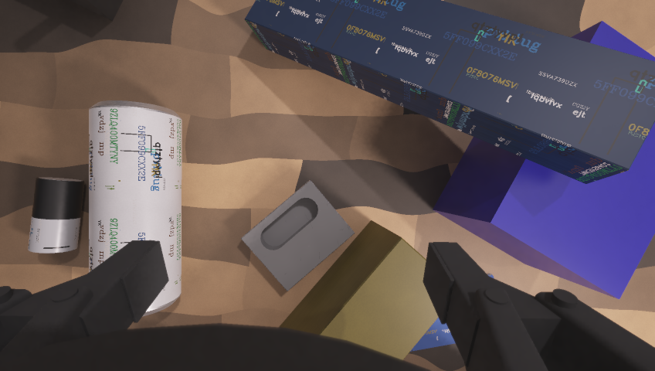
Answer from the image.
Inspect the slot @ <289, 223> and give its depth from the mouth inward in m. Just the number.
0.013
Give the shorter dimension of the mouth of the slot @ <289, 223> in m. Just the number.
0.019
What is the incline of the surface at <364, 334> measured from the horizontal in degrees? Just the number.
0
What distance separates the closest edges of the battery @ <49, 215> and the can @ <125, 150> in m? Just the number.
0.021
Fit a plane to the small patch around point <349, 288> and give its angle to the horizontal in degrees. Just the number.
90
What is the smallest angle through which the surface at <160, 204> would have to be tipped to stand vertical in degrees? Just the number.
36
